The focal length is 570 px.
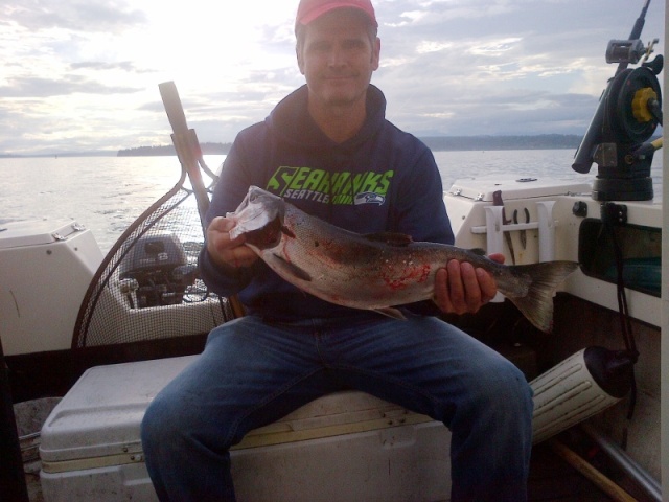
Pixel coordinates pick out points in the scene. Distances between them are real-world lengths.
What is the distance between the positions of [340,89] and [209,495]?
5.80 feet

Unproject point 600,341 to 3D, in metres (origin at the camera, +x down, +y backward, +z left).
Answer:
(0.55, -3.51, -1.63)

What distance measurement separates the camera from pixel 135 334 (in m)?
3.22

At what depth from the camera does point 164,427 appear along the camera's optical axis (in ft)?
6.53

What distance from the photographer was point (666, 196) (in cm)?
128

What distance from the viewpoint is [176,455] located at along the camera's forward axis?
198cm

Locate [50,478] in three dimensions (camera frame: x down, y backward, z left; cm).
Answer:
(90, -228, 113)

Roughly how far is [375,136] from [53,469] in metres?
2.02

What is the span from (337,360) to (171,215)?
4.75 ft

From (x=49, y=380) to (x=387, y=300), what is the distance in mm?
2127

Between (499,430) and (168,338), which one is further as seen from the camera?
(168,338)

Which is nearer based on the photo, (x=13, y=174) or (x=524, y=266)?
(x=524, y=266)

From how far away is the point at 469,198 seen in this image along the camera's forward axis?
373 cm

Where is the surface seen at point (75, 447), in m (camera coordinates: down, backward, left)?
(0.78, -2.27, 1.03)

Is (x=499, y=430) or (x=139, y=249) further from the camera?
(x=139, y=249)

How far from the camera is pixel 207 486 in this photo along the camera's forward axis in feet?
6.63

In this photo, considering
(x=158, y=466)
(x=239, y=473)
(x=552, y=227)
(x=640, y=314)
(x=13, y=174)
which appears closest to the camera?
(x=158, y=466)

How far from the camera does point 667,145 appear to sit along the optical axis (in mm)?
1255

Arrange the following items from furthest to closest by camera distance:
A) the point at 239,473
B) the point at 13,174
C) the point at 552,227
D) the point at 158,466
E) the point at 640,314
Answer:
the point at 13,174, the point at 552,227, the point at 640,314, the point at 239,473, the point at 158,466

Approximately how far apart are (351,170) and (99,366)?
1654 millimetres

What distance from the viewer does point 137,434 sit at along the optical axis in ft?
7.52

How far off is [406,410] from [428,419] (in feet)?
0.40

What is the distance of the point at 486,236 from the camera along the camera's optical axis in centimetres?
349
